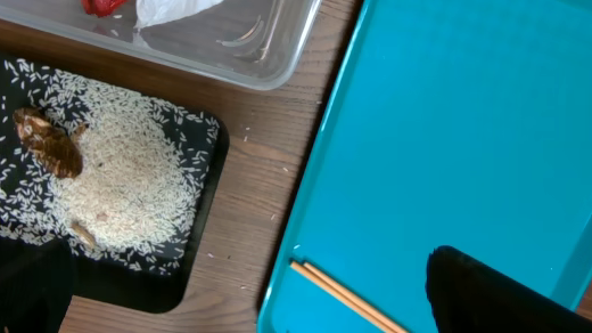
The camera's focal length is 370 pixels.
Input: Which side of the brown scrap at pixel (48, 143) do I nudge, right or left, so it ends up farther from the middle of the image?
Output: Right.
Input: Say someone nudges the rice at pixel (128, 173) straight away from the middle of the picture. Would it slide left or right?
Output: Left.
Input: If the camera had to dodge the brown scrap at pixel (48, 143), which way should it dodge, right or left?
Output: Right.
